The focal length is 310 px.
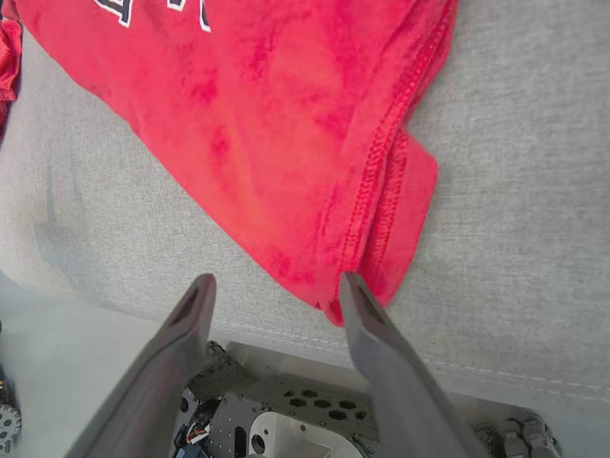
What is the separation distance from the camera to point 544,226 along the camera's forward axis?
10.7cm

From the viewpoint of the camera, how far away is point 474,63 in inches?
4.51

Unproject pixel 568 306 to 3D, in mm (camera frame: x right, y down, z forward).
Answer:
(82, 24, 104)

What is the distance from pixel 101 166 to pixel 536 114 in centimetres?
25.3

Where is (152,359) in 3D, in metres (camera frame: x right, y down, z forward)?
(-0.035, 0.030, 0.068)

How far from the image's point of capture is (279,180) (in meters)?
0.14

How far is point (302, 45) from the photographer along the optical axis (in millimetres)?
139

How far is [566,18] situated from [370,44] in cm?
6.1

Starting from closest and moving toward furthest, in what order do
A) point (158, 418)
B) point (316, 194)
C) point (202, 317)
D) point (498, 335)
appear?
point (158, 418) < point (202, 317) < point (498, 335) < point (316, 194)

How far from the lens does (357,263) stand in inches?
4.86

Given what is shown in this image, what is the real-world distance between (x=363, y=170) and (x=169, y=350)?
0.289ft

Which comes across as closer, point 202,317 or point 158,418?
point 158,418

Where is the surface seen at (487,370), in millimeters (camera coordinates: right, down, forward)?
(63, 50, 115)

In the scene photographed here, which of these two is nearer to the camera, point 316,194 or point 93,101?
point 316,194

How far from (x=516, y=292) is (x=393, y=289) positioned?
0.130 feet

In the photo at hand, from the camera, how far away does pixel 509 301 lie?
111mm

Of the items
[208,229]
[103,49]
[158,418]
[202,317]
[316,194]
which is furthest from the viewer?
[103,49]

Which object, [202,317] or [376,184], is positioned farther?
[376,184]

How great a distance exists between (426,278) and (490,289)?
21 mm

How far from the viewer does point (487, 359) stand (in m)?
0.12

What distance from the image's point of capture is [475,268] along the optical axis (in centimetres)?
11.6

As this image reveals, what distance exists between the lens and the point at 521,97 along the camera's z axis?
10.9 centimetres

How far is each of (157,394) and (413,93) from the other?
0.12 meters
